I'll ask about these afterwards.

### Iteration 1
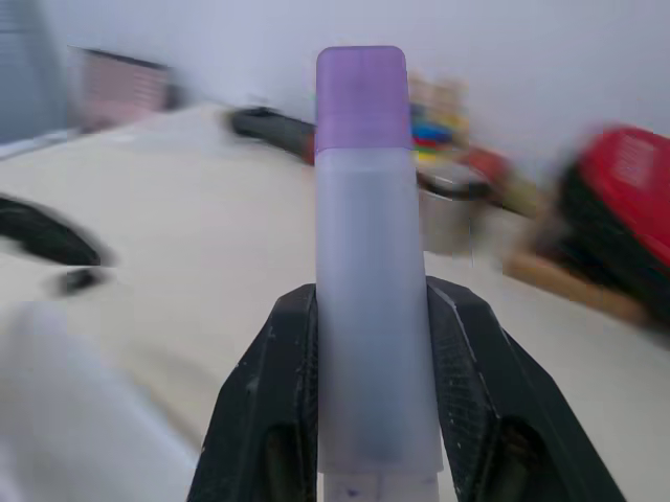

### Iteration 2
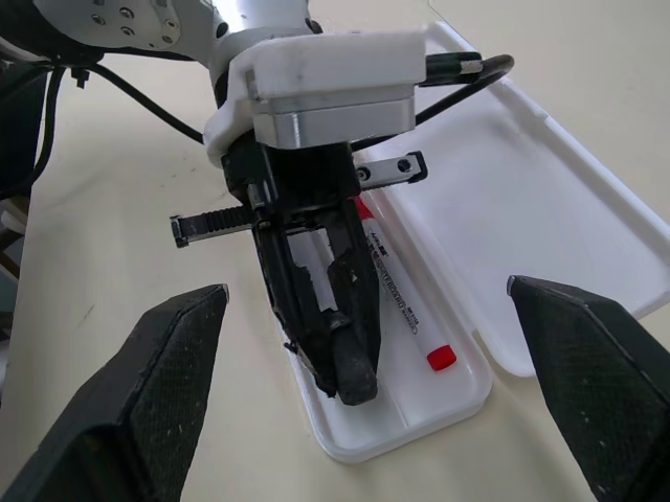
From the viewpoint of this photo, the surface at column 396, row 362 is 7.7 inches away.
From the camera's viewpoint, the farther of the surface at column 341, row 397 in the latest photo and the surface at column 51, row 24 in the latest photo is the surface at column 51, row 24 in the latest photo.
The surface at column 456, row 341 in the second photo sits 7.8 inches from the camera.
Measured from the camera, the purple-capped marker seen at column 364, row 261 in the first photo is 3.5 inches away.
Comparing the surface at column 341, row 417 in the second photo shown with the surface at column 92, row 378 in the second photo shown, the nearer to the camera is the surface at column 92, row 378 in the second photo shown.
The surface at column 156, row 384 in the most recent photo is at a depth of 2.5 inches.
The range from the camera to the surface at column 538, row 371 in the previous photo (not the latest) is 2.5 inches.
